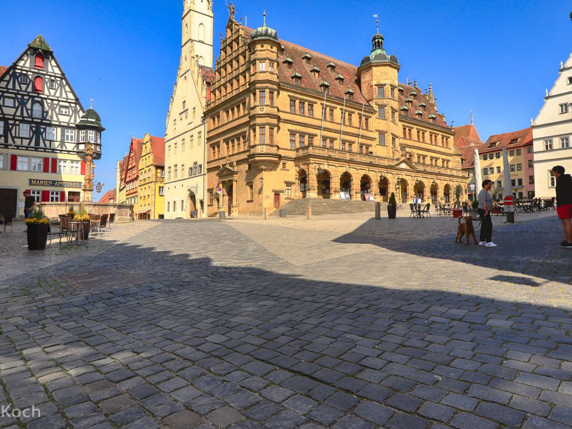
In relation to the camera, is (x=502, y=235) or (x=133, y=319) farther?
(x=502, y=235)

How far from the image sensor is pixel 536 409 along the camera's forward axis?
7.69 feet

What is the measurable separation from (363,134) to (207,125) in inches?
753

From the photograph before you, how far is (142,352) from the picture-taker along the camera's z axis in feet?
11.9

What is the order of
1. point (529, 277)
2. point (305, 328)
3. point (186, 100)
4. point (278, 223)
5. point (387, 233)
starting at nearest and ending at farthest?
1. point (305, 328)
2. point (529, 277)
3. point (387, 233)
4. point (278, 223)
5. point (186, 100)

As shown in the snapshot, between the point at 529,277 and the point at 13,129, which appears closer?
the point at 529,277

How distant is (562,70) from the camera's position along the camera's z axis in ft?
146

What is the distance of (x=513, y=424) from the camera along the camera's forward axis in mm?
2196

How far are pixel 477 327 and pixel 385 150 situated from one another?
147 ft

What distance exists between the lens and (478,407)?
2.40 m

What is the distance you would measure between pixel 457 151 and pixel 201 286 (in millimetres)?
59918

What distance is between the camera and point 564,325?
12.8 ft

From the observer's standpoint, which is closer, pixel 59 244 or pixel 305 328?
pixel 305 328

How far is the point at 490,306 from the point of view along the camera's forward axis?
4.72m

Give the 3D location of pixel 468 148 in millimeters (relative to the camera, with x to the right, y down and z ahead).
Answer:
(36211, -13188, 74870)

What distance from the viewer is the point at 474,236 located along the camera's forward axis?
1039cm

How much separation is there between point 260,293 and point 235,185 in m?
35.7

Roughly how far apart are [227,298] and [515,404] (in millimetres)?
4062

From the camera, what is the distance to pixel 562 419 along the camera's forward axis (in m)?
2.23

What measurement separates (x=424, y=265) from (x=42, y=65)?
137 feet

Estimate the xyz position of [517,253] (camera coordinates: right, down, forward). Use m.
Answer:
(5.38, 0.91, 8.81)

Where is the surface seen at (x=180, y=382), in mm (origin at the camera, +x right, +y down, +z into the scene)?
(-790, 1255, 2934)

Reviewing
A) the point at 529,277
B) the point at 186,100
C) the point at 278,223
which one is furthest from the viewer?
the point at 186,100
